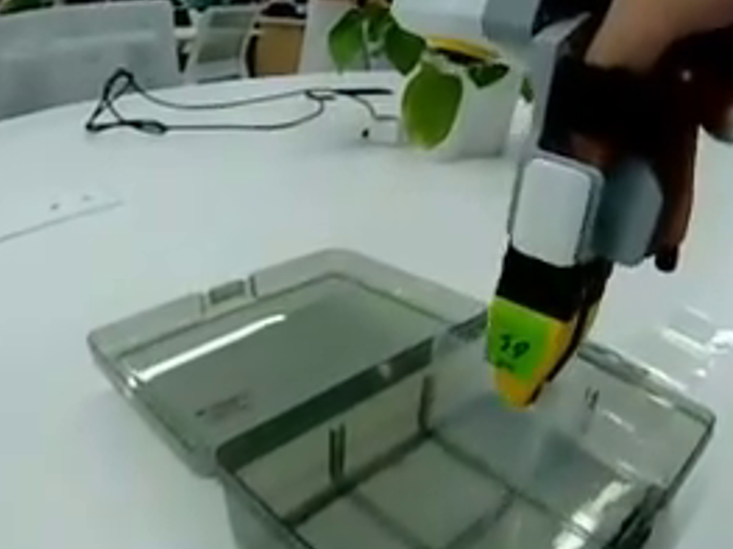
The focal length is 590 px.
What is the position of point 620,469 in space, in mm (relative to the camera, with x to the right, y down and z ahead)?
(115, 87, 239)

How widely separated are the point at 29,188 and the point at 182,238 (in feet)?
0.825

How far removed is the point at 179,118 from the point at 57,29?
1.502ft

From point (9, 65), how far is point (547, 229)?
3.732 feet

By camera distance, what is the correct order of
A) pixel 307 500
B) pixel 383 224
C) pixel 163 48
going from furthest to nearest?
pixel 163 48 → pixel 383 224 → pixel 307 500

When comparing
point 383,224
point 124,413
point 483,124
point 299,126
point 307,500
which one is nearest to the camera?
point 307,500

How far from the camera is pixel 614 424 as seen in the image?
0.786ft

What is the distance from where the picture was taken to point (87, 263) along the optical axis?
39.8cm

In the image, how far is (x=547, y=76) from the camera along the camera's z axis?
0.157 m

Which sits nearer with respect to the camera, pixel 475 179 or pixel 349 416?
pixel 349 416

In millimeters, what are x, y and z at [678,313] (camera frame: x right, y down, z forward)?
(231, 24, 393)

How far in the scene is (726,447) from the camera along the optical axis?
0.257 m

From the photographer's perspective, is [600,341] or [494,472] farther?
[600,341]

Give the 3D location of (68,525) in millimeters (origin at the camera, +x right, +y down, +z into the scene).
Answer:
(-121, 92, 195)

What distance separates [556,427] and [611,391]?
3.9cm

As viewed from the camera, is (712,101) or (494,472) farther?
(494,472)

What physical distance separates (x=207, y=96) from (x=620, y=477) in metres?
0.964

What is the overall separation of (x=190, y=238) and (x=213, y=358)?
205mm

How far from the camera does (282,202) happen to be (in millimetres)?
524

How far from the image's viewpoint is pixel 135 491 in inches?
8.47

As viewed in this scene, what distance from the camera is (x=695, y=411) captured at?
209mm

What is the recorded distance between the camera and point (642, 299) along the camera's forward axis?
406mm

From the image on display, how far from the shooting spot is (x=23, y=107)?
0.960 m
